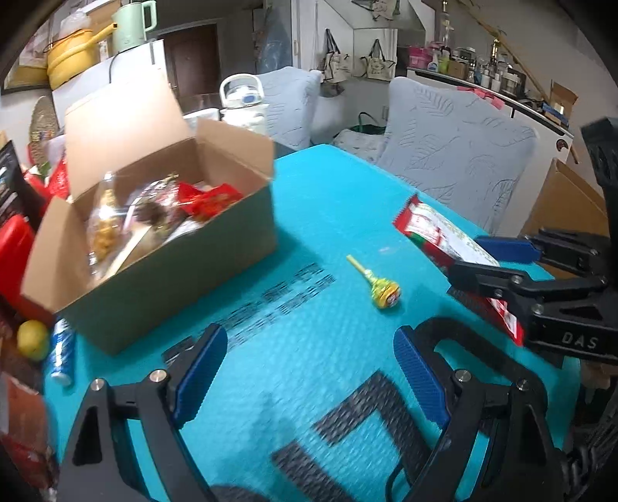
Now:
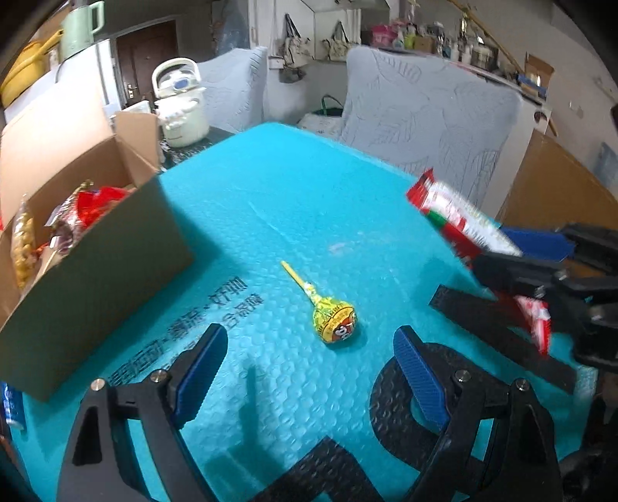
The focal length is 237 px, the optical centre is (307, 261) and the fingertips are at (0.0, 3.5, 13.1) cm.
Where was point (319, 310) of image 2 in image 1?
[376, 287]
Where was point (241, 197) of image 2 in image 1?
[309, 205]
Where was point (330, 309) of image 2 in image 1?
[383, 286]
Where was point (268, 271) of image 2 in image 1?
[337, 261]
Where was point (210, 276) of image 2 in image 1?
[292, 261]
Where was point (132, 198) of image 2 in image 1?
[249, 199]
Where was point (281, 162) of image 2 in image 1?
[340, 182]
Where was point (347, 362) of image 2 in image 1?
[392, 322]
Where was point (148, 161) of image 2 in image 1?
[257, 169]
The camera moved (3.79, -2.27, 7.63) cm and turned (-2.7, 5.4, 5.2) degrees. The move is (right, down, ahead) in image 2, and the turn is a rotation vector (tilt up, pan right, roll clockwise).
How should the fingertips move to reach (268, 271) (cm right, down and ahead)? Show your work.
Match in image 1: (337, 261)
Lens distortion: small
With the camera's turn undone = (337, 261) rotated by (2.7, -5.4, -5.2) degrees = (314, 248)
Shift in x = 314 - 268 = 46 px
Pixels from centre = 314 - 307 = 7 px
Depth = (focal length × move right - pixels from centre × move ahead) / shift = (237 × 3.79 - 7 × 7.63) / 46 = (898.23 - 53.41) / 46 = 844.82 / 46 = 18.4 cm
Right of the camera = (x - centre x) × depth / focal length = (268 - 307) × 18.4 / 237 = -3.0 cm
Down from the camera = (y - centre y) × depth / focal length = (271 - 261) × 18.4 / 237 = 0.8 cm
From the fingertips = (right, down, depth) - fingertips = (-3.0, 0.8, 18.4) - (0.0, 3.5, 13.1) = (-3.0, -2.7, 5.3) cm
Between the fingers? no
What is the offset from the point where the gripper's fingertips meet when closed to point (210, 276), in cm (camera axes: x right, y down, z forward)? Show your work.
Match in image 1: (292, 261)
Lens distortion: too large to triangulate
Estimated depth ≈ 17.8 cm
Right of the camera ≈ -7.7 cm
Down from the camera ≈ 1.2 cm
From the fingertips = (right, down, depth) - fingertips = (-7.7, 1.2, 17.8) - (0.0, 3.5, 13.1) = (-7.7, -2.3, 4.7) cm
Between the fingers? no
